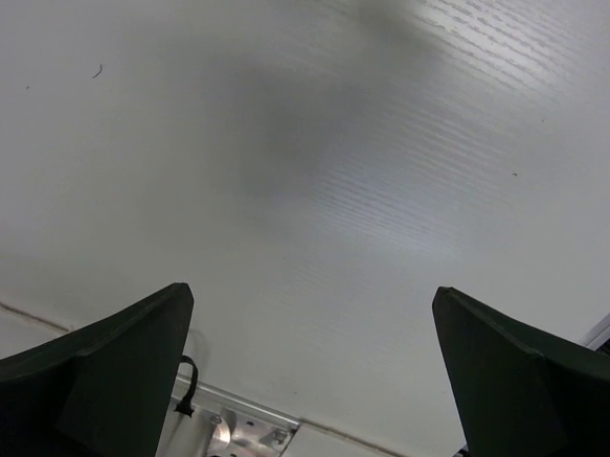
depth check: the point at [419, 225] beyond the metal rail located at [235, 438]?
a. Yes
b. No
b
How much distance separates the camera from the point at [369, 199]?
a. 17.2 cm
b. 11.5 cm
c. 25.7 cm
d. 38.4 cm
c
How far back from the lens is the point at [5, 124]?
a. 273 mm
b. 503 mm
a
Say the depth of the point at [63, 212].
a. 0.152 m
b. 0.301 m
b
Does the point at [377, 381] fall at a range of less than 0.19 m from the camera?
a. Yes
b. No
b
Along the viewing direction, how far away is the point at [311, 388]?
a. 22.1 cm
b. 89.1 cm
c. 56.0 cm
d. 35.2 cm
d
